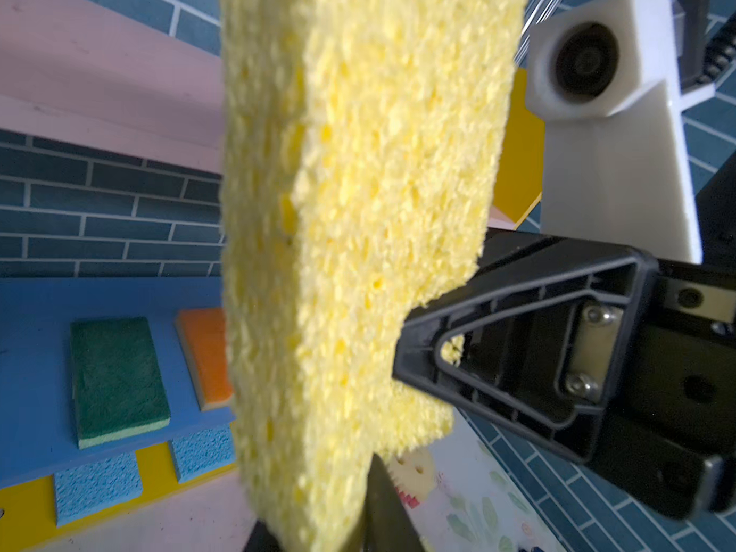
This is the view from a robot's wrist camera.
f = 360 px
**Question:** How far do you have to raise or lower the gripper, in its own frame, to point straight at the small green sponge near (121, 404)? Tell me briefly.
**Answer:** The gripper should go 15.7 centimetres down.

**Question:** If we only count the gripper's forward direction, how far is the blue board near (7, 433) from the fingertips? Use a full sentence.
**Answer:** Along the tool axis, the blue board near (7, 433) sits beyond the tool tip by 13.6 centimetres.

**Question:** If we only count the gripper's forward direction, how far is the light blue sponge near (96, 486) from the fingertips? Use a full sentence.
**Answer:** Along the tool axis, the light blue sponge near (96, 486) sits beyond the tool tip by 18.1 centimetres.

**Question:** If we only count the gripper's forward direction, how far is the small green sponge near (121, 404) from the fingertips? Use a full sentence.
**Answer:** Along the tool axis, the small green sponge near (121, 404) sits beyond the tool tip by 17.1 centimetres.

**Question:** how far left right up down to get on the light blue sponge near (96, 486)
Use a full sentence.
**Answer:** To aim the arm at the light blue sponge near (96, 486), jog it 24.4 centimetres left and 27.9 centimetres down.

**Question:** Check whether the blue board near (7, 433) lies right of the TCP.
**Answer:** No

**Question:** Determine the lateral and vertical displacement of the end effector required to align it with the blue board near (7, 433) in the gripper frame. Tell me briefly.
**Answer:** Go 24.9 centimetres left and 14.8 centimetres down.

